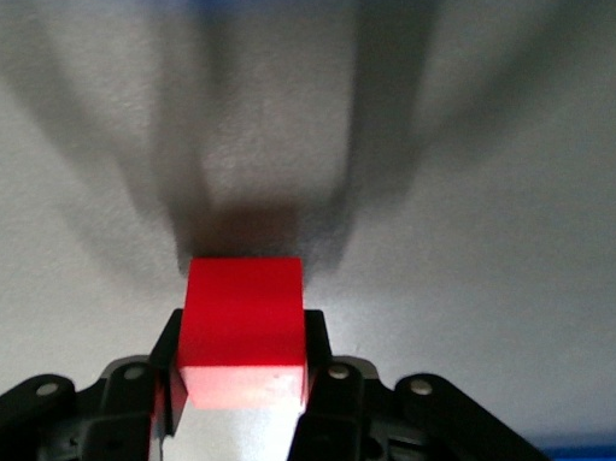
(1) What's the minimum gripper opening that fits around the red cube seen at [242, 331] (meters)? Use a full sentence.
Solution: Side to side, the width of the red cube seen at [242, 331] is about 0.035 meters.
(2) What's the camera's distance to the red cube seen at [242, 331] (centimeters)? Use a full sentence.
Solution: The z-distance from the camera to the red cube seen at [242, 331] is 12.9 centimeters.
